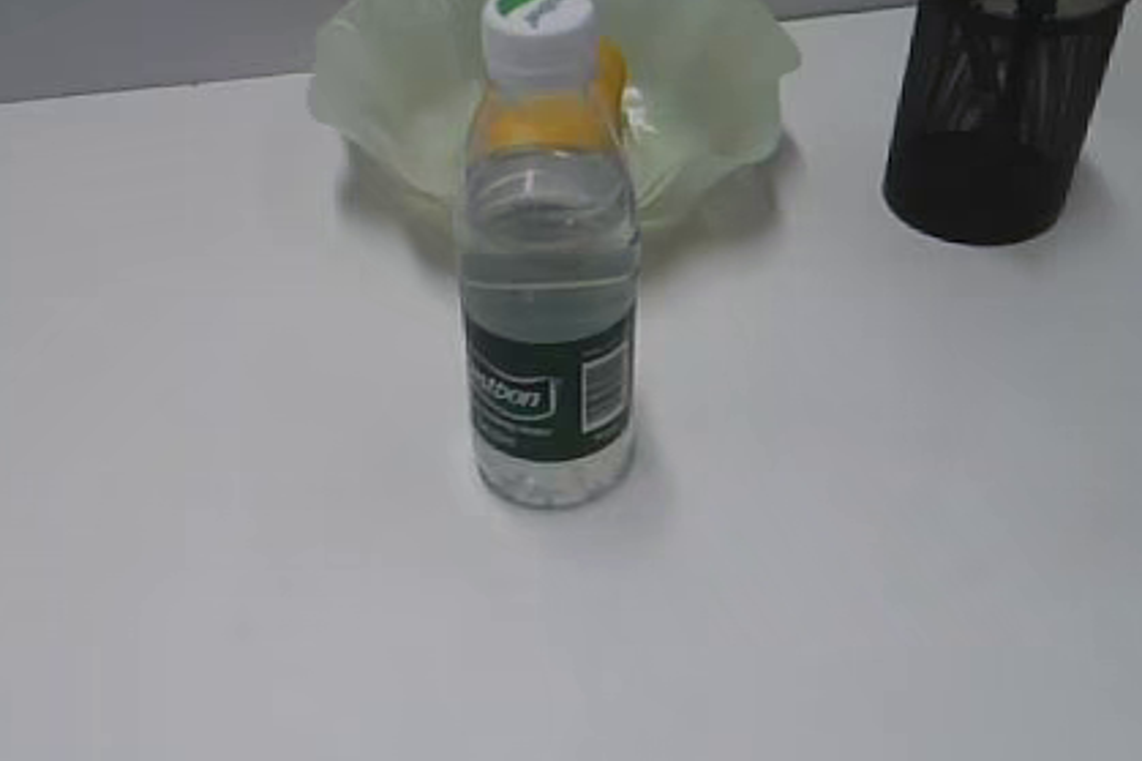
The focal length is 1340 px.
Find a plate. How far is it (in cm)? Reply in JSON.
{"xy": [729, 72], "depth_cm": 60.8}
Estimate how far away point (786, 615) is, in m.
0.445
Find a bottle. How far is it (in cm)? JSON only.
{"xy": [549, 306], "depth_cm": 41.2}
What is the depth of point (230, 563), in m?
0.463
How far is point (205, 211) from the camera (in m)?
0.604
